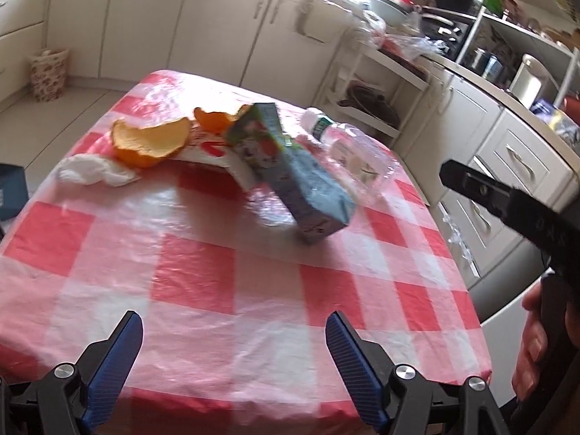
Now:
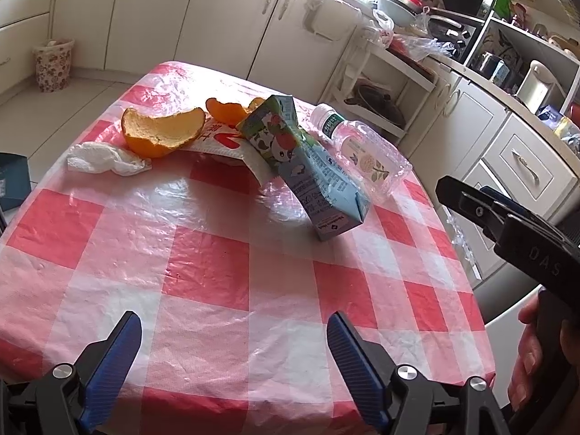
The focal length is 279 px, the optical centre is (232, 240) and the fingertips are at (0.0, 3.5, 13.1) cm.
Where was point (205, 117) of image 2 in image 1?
[192, 126]
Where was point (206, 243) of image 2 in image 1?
[193, 249]
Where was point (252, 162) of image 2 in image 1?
[237, 169]
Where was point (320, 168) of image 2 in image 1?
[303, 173]
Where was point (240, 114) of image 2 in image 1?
[225, 123]
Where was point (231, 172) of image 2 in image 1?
[218, 179]
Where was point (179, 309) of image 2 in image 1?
[166, 314]
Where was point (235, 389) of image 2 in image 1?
[220, 390]
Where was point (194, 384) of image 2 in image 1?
[179, 385]
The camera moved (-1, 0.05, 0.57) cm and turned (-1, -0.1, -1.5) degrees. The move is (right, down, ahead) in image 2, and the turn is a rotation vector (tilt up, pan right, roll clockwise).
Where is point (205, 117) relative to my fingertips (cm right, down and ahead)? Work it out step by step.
In image 1: (192, 126)
Lens distortion: small
Without the rotation = (192, 126) rotated by (1, 0.1, 1.5) degrees = (195, 119)
Parallax in x = 195 − 205 = -10 px
Pixels from centre = 195 − 232 = -37 px
Depth = (focal length × move right − pixels from centre × move ahead) ÷ parallax = (279 × (-1) − (-37) × 0.57) ÷ (-10) = (-279 − (-21.09)) ÷ (-10) = -257.91 ÷ (-10) = 25.8 cm
Right of the camera ≈ -2.6 cm
Down from the camera ≈ -12.3 cm
From the fingertips = (right, down, depth) − fingertips = (-2.6, -12.3, 25.8) − (0.0, 3.5, 13.1) = (-2.6, -15.8, 12.7) cm
Between the fingers? no
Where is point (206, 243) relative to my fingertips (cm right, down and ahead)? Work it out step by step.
In image 1: (193, 249)
Lens distortion: small
Without the rotation = (193, 249) rotated by (1, 0.1, 1.5) degrees = (193, 243)
Parallax in x = 193 − 206 = -13 px
Pixels from centre = 193 − 232 = -39 px
Depth = (focal length × move right − pixels from centre × move ahead) ÷ parallax = (279 × (-1) − (-39) × 0.57) ÷ (-13) = (-279 − (-22.23)) ÷ (-13) = -256.77 ÷ (-13) = 19.8 cm
Right of the camera = (x − centre x) × depth ÷ focal length = (206 − 232) × 19.8 ÷ 279 = -1.8 cm
Down from the camera = (y − centre y) × depth ÷ focal length = (243 − 240) × 19.8 ÷ 279 = 0.2 cm
From the fingertips = (right, down, depth) − fingertips = (-1.8, 0.2, 19.8) − (0.0, 3.5, 13.1) = (-1.8, -3.3, 6.7) cm
Between the fingers? no
